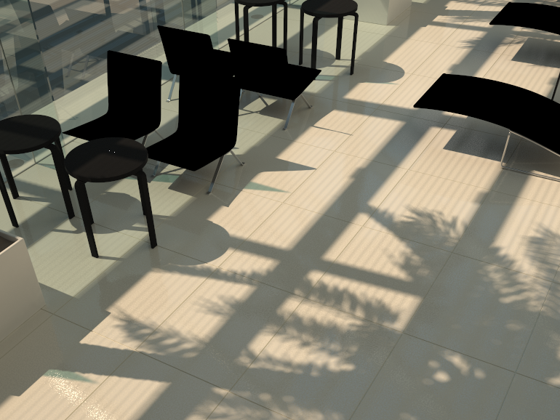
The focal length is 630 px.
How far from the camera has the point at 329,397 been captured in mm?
4162

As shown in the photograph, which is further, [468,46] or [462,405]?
[468,46]

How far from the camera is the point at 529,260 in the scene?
214 inches

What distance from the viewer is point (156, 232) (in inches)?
228

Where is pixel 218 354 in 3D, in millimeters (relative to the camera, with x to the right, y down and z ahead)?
(-443, 1033, 4499)

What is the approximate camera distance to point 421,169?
670cm

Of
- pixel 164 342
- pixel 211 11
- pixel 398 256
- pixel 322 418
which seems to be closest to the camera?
pixel 322 418

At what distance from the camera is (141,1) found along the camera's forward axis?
7825mm

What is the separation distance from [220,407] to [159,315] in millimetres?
1073

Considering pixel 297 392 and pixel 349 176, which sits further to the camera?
pixel 349 176

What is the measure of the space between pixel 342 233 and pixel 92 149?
227cm

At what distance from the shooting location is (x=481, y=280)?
17.1ft

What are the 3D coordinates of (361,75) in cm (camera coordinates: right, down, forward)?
(103, -165, 868)

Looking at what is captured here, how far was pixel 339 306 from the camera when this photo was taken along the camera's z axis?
4.95 m

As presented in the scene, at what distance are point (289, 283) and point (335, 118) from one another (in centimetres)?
302

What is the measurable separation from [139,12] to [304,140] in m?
2.47

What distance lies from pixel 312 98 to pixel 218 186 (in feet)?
7.32

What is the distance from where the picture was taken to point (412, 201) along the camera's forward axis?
6.21 metres

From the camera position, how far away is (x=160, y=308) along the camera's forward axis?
4919mm

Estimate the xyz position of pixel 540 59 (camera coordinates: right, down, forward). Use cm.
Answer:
(336, -188, 904)

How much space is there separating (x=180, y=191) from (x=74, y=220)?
1063 mm

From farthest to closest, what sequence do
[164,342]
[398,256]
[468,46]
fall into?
[468,46] > [398,256] > [164,342]
